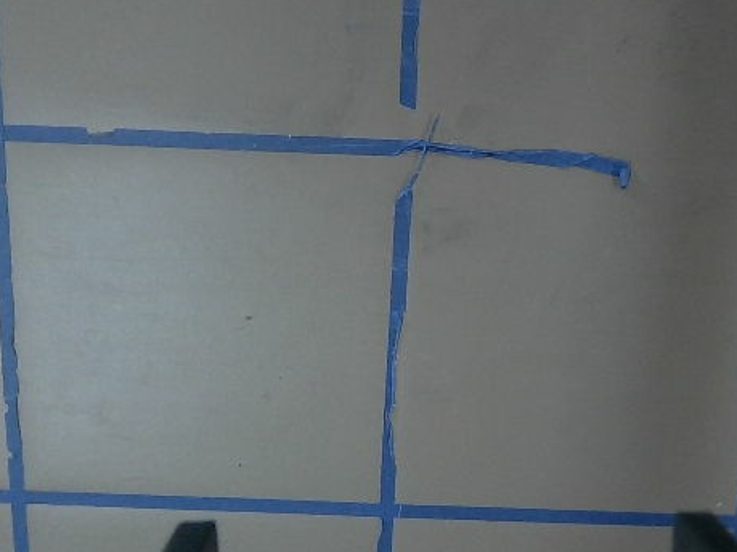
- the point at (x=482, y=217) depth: 45.6 cm
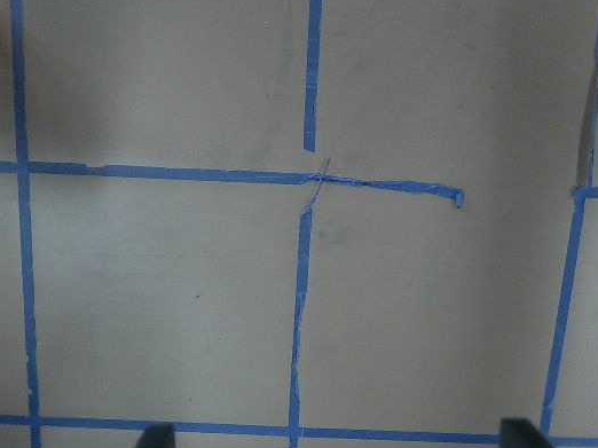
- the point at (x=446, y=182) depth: 46.4 cm
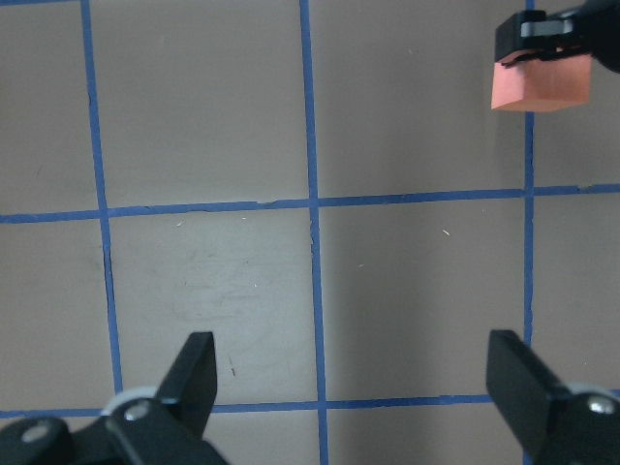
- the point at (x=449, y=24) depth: 49.1 cm
